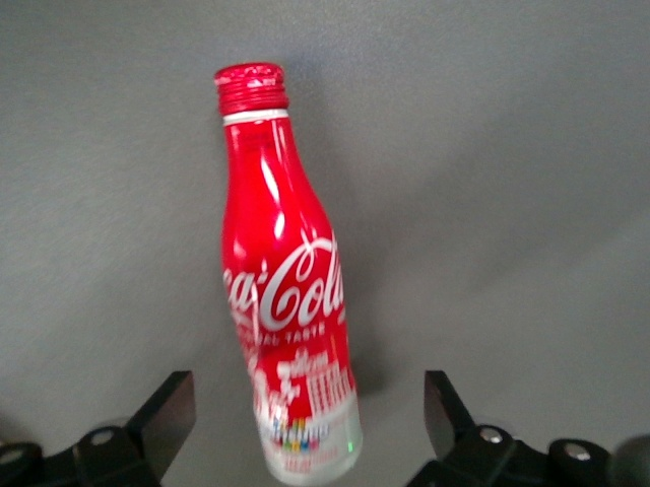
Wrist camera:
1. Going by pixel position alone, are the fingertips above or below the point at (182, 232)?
Below
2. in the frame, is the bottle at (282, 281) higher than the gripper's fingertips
Yes
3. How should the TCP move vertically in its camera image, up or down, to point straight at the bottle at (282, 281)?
Up
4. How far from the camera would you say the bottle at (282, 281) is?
Approximately 5.7 inches
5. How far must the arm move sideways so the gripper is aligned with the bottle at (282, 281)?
Left: 0.3 inches
